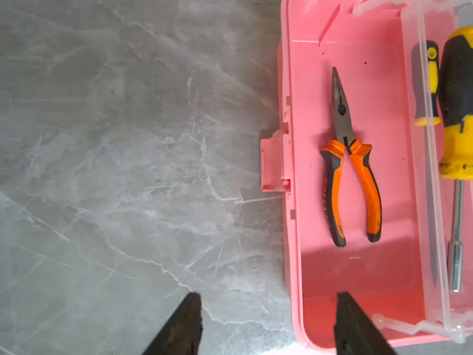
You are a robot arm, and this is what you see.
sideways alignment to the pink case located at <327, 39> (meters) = right 0.069
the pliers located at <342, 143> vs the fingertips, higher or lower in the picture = higher
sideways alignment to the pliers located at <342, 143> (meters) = right 0.077
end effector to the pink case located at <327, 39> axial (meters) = 0.246
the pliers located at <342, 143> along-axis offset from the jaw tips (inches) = 6.9
